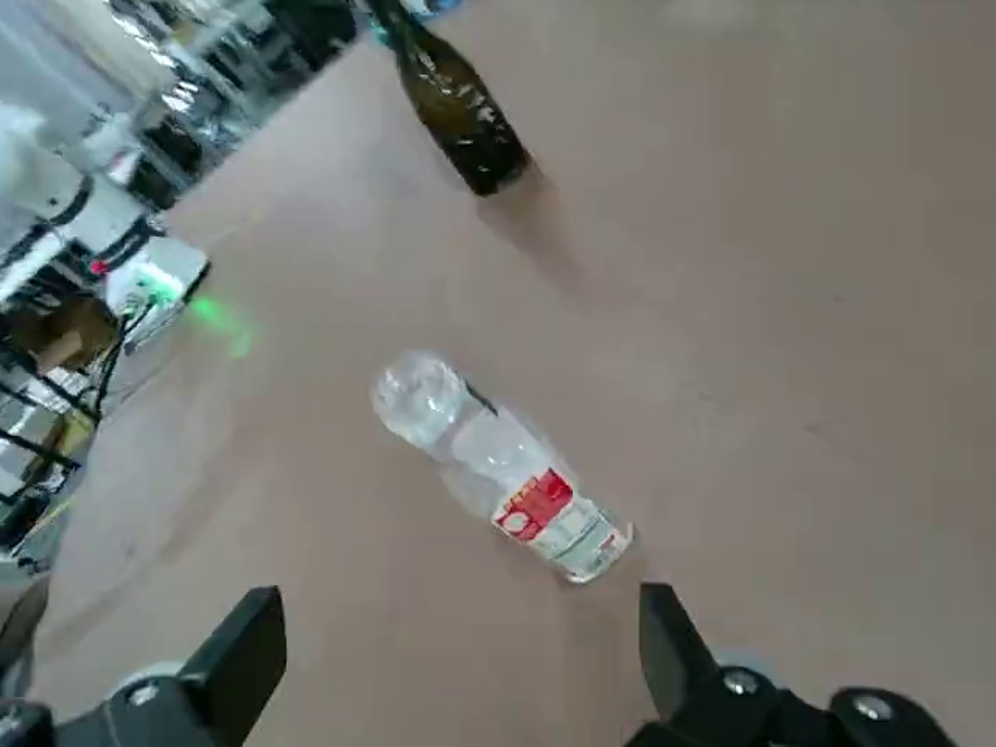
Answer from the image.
Q1. How far are the fingers' ends from the drink seen at (500, 467) in cm? A rough figure will do.
A1. 14

